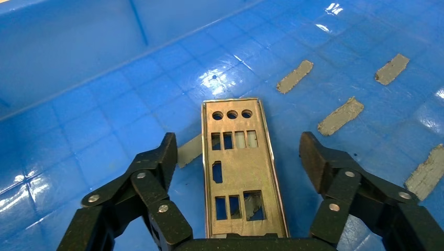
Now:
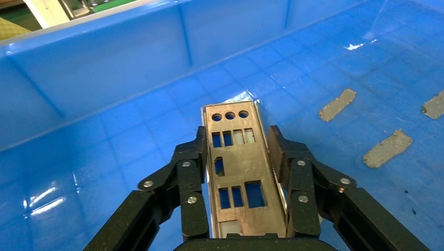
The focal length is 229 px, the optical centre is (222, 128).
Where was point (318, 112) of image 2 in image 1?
[276, 85]
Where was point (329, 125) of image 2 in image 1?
[286, 97]
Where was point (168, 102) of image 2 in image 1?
[124, 84]
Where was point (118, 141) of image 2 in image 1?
[71, 128]
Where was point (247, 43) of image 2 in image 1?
[206, 18]
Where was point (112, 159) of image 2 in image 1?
[65, 146]
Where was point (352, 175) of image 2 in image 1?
hidden
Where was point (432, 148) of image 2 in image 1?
[382, 113]
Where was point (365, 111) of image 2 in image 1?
[322, 81]
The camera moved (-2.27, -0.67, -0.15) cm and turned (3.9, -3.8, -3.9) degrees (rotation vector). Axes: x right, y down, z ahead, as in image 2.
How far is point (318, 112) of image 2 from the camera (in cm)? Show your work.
Same point in image 1: (276, 85)
Lens distortion: small
Corrected for the turn = (276, 85) rotated by (-3.9, 3.8, 3.9) degrees = (294, 105)
Disparity in x = 294 - 318 = -24 px
Pixels from centre = 294 - 222 = 72 px
Depth = (focal length * move right - pixels from centre * move ahead) / disparity = (229 * (-2.27) - 72 * (-0.15)) / (-24) = (-519.83 - (-10.8)) / (-24) = -509.03 / (-24) = 21.2 cm
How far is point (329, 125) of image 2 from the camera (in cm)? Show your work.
Same point in image 1: (286, 97)
Lens distortion: small
Corrected for the turn = (286, 97) rotated by (-3.9, 3.8, 3.9) degrees = (304, 117)
Disparity in x = 304 - 329 = -25 px
Pixels from centre = 304 - 222 = 82 px
Depth = (focal length * move right - pixels from centre * move ahead) / disparity = (229 * (-2.27) - 82 * (-0.15)) / (-25) = (-519.83 - (-12.3)) / (-25) = -507.53 / (-25) = 20.3 cm
